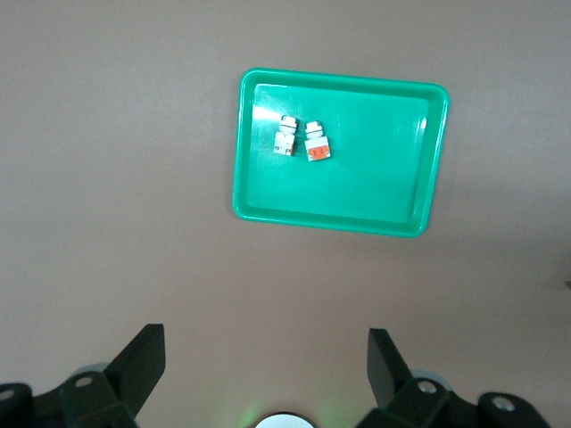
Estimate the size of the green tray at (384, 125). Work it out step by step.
Actual span ≈ 33.3 cm
Edge pixels: (236, 143), (437, 162)
Span in the image = √((437 − 236)² + (162 − 143)²) = 202 px
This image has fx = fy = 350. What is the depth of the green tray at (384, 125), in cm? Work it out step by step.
Distance = focal length × actual span / span in the image = 350 × 33.3 / 202 = 57.7 cm
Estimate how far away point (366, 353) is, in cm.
67.1
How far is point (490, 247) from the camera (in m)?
0.614
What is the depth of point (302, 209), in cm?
61.9
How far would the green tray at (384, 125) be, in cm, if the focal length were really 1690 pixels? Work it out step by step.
Distance = focal length × actual span / span in the image = 1690 × 33.3 / 202 = 278.6 cm
